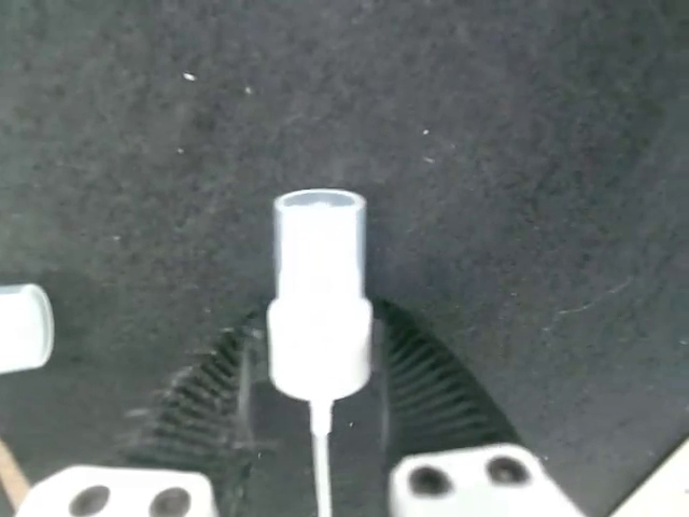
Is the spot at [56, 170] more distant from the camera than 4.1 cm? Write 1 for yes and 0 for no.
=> 1
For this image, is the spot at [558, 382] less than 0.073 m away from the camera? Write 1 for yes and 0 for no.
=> 0
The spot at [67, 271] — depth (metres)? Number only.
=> 0.106
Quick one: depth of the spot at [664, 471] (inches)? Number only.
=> 6.5
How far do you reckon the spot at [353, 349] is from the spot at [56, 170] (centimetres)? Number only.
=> 6.9
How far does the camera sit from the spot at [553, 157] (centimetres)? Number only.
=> 11.2
